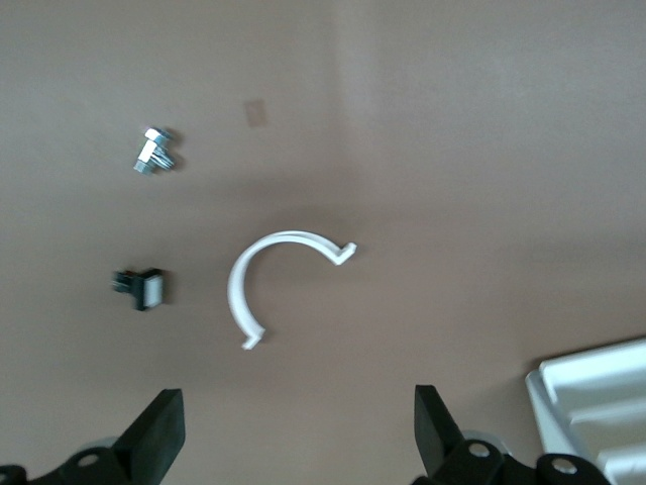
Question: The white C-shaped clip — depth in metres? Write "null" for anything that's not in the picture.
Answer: 0.496 m

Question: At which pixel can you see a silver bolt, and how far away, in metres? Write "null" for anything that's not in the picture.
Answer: <154, 153>, 0.458 m

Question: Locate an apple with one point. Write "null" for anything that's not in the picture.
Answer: null

